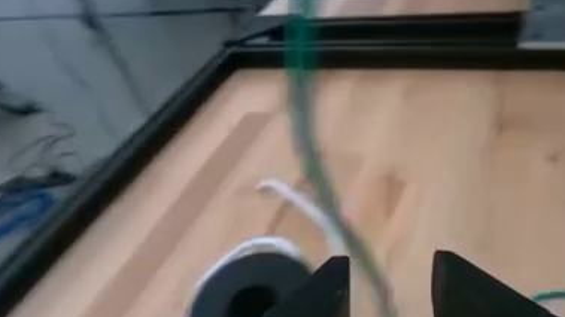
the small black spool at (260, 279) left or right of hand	Left.
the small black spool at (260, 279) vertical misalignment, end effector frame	Down: 0.07 m.
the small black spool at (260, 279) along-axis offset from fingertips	0.12 m.
